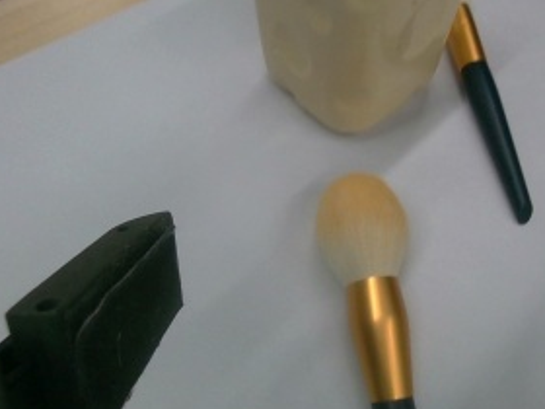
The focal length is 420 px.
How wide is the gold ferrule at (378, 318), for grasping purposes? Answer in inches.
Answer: 0.8in
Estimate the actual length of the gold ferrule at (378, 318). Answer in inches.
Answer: 1.8in
